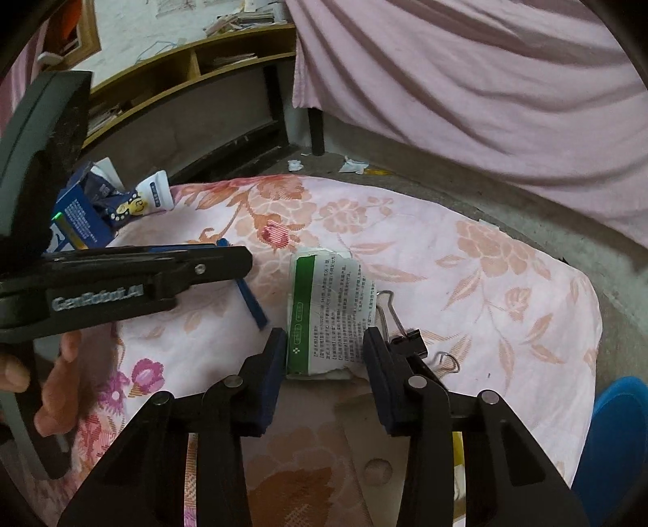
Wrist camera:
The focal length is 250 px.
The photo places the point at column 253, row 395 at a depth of 70 mm.
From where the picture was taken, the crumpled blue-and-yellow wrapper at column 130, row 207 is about 188 mm away.
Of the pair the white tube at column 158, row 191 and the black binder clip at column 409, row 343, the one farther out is the white tube.
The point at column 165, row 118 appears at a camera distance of 774 mm.
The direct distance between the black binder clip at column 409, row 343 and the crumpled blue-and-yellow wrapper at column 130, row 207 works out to 264 mm.
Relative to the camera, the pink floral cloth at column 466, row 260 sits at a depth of 133 mm.
